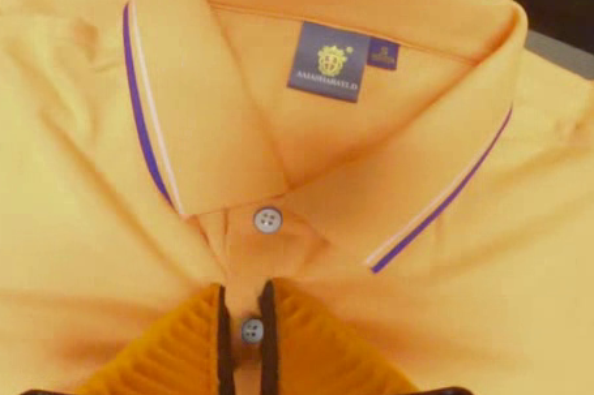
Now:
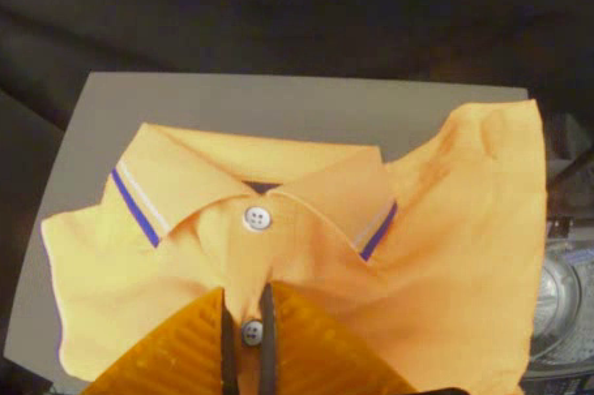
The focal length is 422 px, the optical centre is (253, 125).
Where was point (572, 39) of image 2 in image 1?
[576, 42]
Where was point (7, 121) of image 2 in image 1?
out of view
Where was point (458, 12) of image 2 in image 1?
out of view
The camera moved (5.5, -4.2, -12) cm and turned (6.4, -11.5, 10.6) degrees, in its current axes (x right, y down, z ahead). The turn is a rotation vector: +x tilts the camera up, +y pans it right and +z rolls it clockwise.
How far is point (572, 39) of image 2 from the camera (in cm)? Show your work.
In image 1: (576, 42)
Lens distortion: too large to triangulate
Depth ≈ 57.6 cm
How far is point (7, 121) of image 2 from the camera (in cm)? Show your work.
In image 1: out of view, so can't triangulate
Depth ≈ 91.8 cm
